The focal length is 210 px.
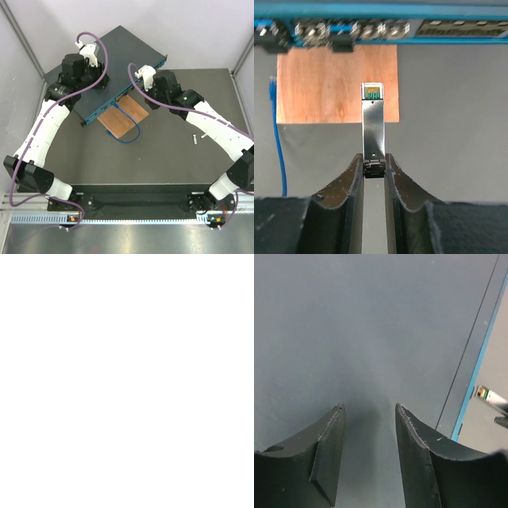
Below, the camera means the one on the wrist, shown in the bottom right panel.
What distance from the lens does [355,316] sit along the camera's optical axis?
0.601 ft

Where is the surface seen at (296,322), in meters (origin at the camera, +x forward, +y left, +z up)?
(0.168, 0.069, 0.048)

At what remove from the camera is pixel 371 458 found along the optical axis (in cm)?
16.1

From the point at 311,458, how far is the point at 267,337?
12.6 centimetres

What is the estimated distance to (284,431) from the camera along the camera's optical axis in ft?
0.484

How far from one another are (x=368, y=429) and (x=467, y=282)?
18.4 cm

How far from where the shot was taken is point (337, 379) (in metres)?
0.167

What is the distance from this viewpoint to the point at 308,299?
0.175m

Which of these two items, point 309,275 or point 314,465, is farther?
point 309,275

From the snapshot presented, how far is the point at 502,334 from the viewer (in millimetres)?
628

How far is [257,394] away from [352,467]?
0.088 meters

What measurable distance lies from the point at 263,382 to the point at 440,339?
0.157 meters

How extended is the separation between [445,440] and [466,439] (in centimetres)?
47.6

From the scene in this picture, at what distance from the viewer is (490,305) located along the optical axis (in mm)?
226

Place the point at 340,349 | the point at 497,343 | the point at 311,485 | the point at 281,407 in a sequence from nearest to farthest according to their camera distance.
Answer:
the point at 311,485 < the point at 281,407 < the point at 340,349 < the point at 497,343

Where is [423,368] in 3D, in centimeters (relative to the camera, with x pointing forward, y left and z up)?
(19.0, -3.7, 1.1)

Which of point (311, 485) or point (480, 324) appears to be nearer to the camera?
point (311, 485)

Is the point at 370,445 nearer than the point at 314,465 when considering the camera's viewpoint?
No

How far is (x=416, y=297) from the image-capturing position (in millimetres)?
205

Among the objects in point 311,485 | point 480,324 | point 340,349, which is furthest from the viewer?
point 480,324

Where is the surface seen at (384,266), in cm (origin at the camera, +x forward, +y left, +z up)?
(20.3, -0.3, 11.0)

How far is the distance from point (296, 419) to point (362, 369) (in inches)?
2.56

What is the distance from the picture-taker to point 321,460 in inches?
3.18
